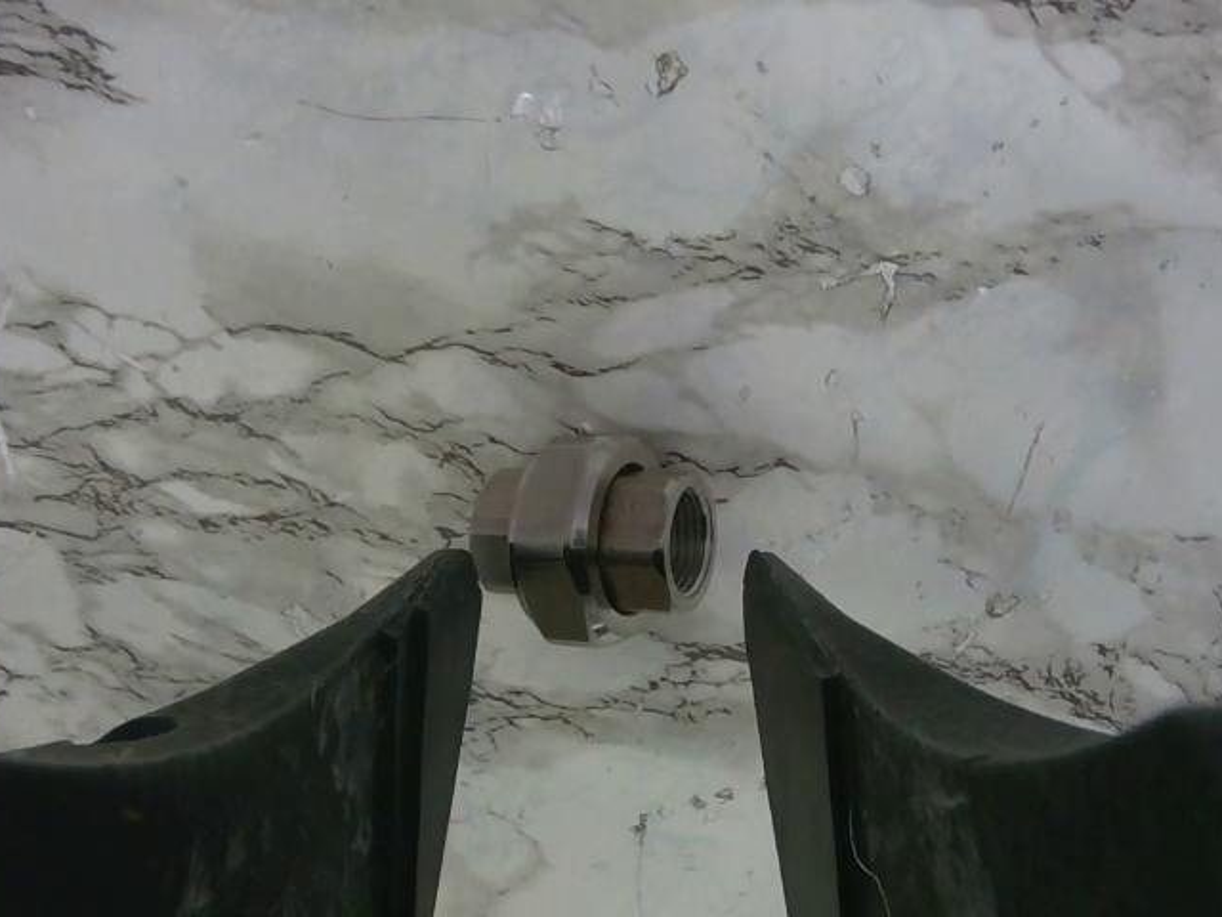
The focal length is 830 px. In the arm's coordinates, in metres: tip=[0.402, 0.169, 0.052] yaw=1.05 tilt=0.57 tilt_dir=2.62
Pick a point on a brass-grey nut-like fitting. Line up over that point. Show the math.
Brass-grey nut-like fitting: at (594, 541)
Going straight down, the gripper lands at: (607, 569)
Offset right in the image ≈ -0.002 m
Offset up in the image ≈ 0.006 m
Image right, in the arm's axes = (cos(yaw), sin(yaw)) = (cos(1.05), sin(1.05)) = (0.498, 0.867)
Image up, in the arm's axes = (-sin(yaw), cos(yaw)) = (-0.867, 0.498)
Move = offset right · image right + offset up · image up = -0.002 · (0.498, 0.867) + 0.006 · (-0.867, 0.498) = (-0.006, 0.001) m
Goal = tip + move = (0.402, 0.169) + (-0.006, 0.001) = (0.396, 0.170) m
Length of the move = √((-0.006)² + 0.001²) = 0.006 m
Already lined up (within 0.02 m)? 0.006 < 0.02, so yes
